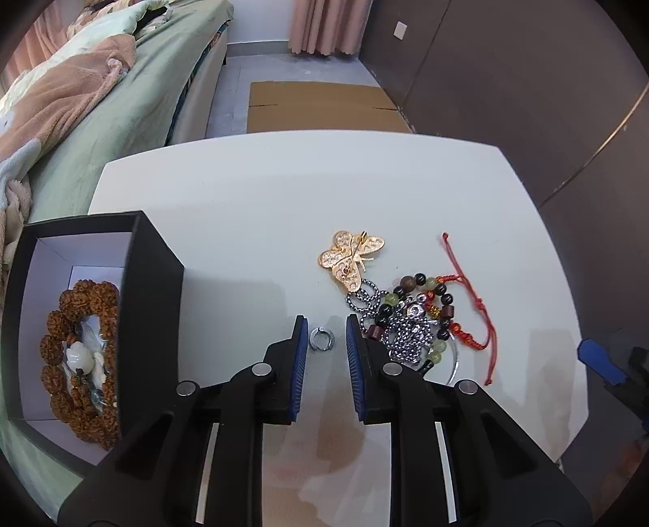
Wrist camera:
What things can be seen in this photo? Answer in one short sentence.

There is a white table with an open black box, a beaded bracelet, a chain, a butterfly ornament and a small silver ring, plus a bed, curtains, flattened cardboard and the gripper.

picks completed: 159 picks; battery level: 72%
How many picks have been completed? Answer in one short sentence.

159 picks have been completed.

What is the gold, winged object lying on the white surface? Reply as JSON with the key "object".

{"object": "butterfly-shaped ornament"}

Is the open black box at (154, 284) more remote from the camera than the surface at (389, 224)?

No.

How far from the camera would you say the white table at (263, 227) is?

15.0 cm.

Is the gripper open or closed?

Open, with a gap

